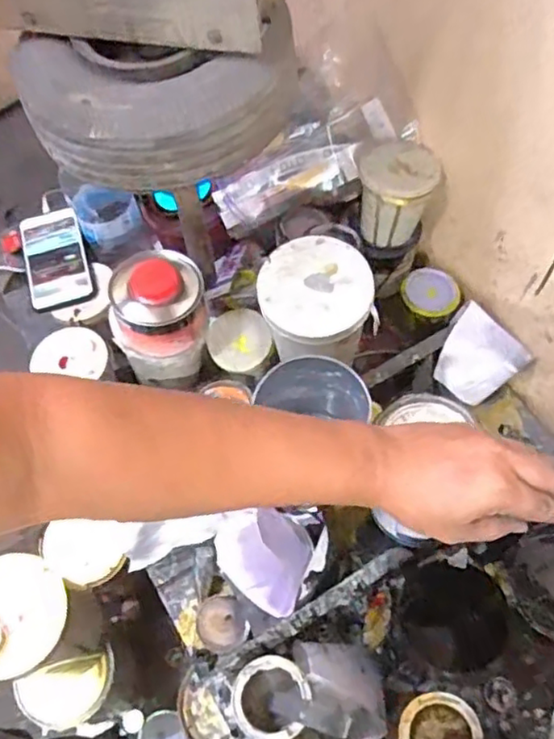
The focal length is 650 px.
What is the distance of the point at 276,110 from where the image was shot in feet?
1.834

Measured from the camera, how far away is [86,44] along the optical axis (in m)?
0.559

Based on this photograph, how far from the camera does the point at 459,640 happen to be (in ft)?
2.317

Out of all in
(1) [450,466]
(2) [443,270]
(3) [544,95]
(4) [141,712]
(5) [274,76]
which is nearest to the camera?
(1) [450,466]

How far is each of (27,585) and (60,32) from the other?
69.4 centimetres

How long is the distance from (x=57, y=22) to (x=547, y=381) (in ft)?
2.060

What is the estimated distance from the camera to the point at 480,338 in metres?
0.765

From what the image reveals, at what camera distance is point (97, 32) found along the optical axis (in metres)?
0.554

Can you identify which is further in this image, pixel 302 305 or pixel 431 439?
pixel 302 305

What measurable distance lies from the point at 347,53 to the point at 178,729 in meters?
1.141

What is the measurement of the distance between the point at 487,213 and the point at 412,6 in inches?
9.07

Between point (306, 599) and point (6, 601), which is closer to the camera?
point (306, 599)

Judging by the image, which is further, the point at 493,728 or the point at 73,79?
the point at 493,728

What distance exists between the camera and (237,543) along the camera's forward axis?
699mm

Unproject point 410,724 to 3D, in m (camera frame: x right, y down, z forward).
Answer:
(0.122, 0.324, 0.573)

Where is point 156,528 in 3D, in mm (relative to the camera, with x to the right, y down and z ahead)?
(-134, 177, 716)

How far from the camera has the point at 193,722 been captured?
0.988 metres

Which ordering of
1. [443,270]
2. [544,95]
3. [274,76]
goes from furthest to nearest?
[443,270] > [544,95] > [274,76]

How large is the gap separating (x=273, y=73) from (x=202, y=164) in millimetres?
91

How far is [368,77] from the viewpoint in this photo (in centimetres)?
80.7

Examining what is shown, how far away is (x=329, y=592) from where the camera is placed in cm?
65.2

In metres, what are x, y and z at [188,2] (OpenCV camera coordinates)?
(-0.067, -0.278, 0.510)

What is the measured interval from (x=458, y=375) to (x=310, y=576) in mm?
302
